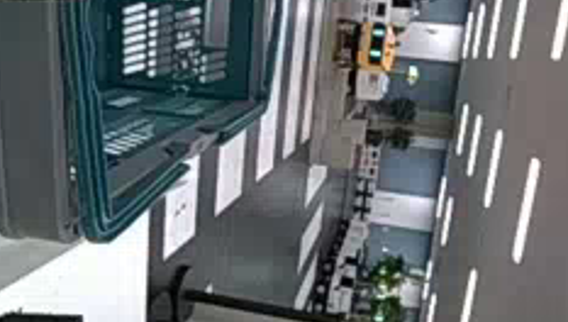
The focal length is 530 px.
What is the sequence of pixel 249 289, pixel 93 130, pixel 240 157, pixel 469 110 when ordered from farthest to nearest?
1. pixel 469 110
2. pixel 249 289
3. pixel 240 157
4. pixel 93 130

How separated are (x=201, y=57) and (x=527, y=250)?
244.38 inches

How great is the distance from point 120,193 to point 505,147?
8215mm

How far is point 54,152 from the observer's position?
0.670 feet

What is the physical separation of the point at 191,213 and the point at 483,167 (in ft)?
24.149

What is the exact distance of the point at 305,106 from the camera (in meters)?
5.933

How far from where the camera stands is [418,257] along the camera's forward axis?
12374mm

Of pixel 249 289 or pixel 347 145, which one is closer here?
pixel 249 289

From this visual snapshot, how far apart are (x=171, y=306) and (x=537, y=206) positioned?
4.561m

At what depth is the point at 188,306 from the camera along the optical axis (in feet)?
9.756

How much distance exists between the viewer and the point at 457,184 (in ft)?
38.111

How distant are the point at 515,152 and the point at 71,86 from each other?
768.4 cm

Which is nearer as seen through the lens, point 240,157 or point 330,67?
point 240,157

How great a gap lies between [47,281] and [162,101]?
0.188m

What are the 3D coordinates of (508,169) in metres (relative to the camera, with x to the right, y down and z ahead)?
(3.155, 0.119, 7.440)

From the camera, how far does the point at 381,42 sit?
267.97 inches

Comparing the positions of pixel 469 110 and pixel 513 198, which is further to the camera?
pixel 469 110

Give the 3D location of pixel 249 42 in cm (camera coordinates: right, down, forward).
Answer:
(-3.1, -10.6, 47.4)

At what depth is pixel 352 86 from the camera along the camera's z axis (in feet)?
30.018

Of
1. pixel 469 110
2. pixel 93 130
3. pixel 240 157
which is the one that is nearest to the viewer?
pixel 93 130

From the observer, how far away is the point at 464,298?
29.244 feet

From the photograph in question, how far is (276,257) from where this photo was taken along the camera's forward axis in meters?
5.520

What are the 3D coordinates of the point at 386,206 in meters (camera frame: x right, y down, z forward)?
(2.422, 1.068, 12.580)
